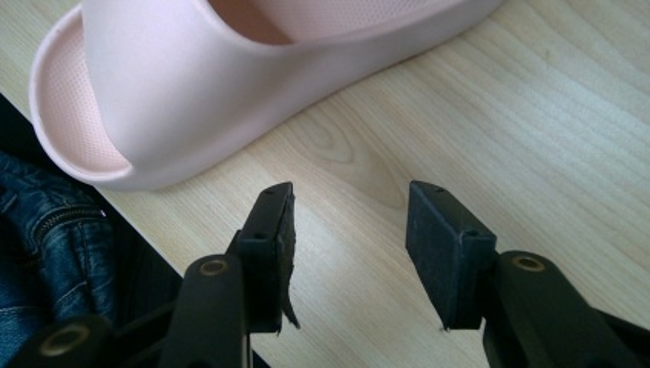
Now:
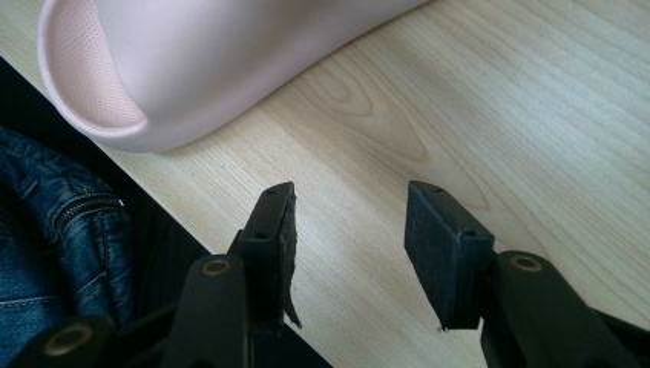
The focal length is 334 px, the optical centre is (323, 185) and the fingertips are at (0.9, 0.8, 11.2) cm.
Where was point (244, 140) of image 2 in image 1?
[230, 181]
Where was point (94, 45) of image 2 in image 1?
[84, 90]
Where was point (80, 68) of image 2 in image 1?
[69, 111]
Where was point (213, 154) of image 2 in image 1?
[199, 193]
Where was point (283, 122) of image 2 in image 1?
[267, 165]
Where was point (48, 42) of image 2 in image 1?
[40, 87]
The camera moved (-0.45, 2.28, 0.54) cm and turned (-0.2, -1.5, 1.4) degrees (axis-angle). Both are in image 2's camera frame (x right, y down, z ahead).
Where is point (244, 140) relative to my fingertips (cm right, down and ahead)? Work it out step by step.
Same point in image 1: (230, 181)
Lens distortion: small
Corrected for the turn = (230, 181) rotated by (0.2, 1.5, -1.4) degrees = (239, 182)
Disparity in y = 182 - 140 = 42 px
Pixels from centre = 182 - 185 = -3 px
Depth = (focal length * move down - pixels from centre * move ahead) / disparity = (334 * 2.28 - (-3) * 0.54) / 42 = (761.52 - (-1.62)) / 42 = 763.14 / 42 = 18.2 cm
Right of the camera = (x - centre x) * depth / focal length = (244 - 323) * 18.2 / 334 = -4.3 cm
Down from the camera = (y - centre y) * depth / focal length = (140 - 185) * 18.2 / 334 = -2.5 cm
From the fingertips = (right, down, depth) - fingertips = (-4.3, -2.5, 18.2) - (0.9, 0.8, 11.2) = (-5.2, -3.3, 7.0) cm
Is that point where the fingertips would close? no
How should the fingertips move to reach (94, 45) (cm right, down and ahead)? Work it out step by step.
Same point in image 1: (84, 90)
Lens distortion: small
Corrected for the turn = (84, 90) rotated by (0.2, 1.5, -1.4) degrees = (95, 96)
Disparity in y = 96 - 45 = 51 px
Pixels from centre = 96 - 185 = -89 px
Depth = (focal length * move down - pixels from centre * move ahead) / disparity = (334 * 2.28 - (-89) * 0.54) / 51 = (761.52 - (-48.06)) / 51 = 809.58 / 51 = 15.9 cm
Right of the camera ~ -11.1 cm
Down from the camera ~ -6.7 cm
From the fingertips = (right, down, depth) - fingertips = (-11.1, -6.7, 15.9) - (0.9, 0.8, 11.2) = (-12.0, -7.5, 4.7) cm
Is that point where the fingertips would close? no
